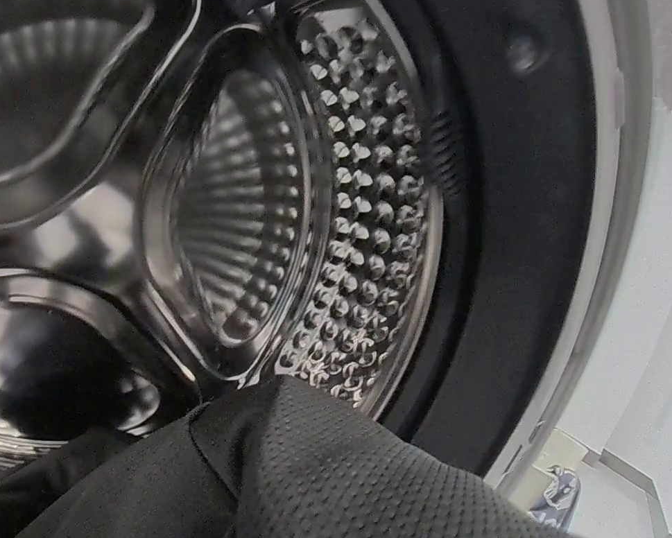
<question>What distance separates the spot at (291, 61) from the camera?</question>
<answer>Roughly 13.5 in.</answer>
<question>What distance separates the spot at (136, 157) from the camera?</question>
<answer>Roughly 10.3 in.</answer>
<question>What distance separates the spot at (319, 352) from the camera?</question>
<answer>Roughly 15.5 in.</answer>
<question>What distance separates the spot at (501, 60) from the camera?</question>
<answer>Roughly 4.2 in.</answer>
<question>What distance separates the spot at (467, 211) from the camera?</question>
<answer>Roughly 6.4 in.</answer>
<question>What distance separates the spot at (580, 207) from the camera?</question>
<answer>Roughly 4.7 in.</answer>
